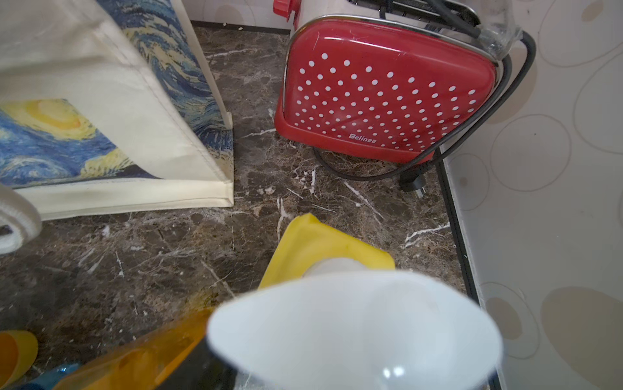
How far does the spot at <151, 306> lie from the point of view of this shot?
27.7 cm
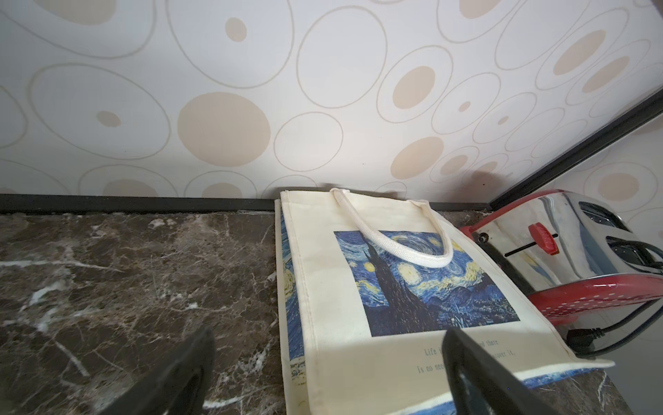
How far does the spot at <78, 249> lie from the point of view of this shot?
24.6 cm
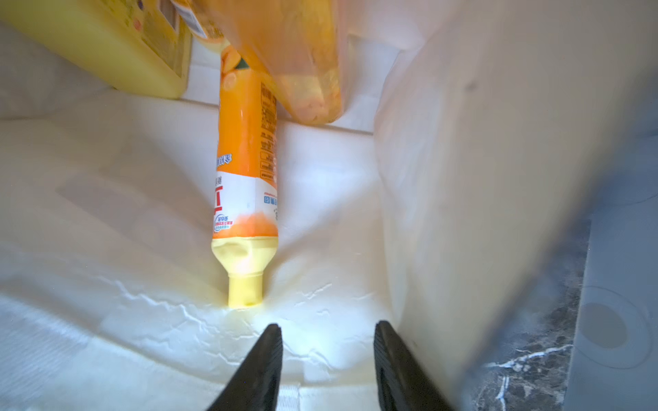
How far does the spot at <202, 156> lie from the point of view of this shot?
24.2 cm
